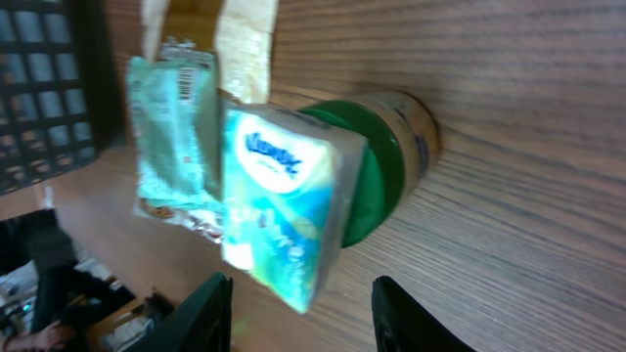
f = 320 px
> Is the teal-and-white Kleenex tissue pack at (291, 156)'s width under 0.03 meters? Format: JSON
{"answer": false}
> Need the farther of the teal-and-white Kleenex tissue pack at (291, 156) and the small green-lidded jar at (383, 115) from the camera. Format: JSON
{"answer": "small green-lidded jar"}
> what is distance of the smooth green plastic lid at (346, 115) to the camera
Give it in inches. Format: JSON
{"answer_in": 5}
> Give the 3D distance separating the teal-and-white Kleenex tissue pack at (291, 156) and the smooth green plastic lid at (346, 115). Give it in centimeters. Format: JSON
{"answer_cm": 3}
